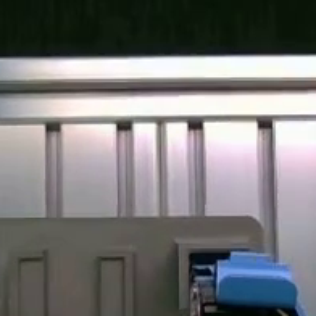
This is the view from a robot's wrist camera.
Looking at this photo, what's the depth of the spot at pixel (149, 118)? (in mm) 363 mm
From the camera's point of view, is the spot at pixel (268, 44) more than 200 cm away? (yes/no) No
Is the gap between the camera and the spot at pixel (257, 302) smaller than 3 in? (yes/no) No
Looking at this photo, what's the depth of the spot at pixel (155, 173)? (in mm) 359 mm
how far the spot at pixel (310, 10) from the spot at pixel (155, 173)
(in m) 0.965 m
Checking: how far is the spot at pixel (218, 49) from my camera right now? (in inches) 48.1 in
